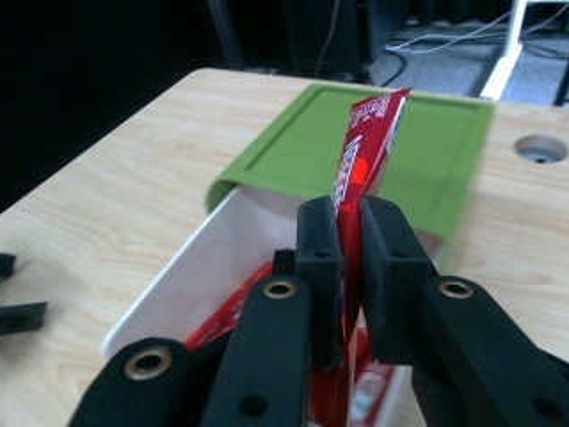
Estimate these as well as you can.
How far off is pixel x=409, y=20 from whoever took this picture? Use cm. 207.7
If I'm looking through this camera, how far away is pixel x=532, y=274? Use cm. 28.9
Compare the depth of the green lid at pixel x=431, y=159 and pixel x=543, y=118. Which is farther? pixel x=543, y=118
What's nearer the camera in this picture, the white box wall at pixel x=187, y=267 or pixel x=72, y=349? white box wall at pixel x=187, y=267
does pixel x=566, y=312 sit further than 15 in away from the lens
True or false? false
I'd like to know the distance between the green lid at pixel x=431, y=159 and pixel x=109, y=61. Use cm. 122.9
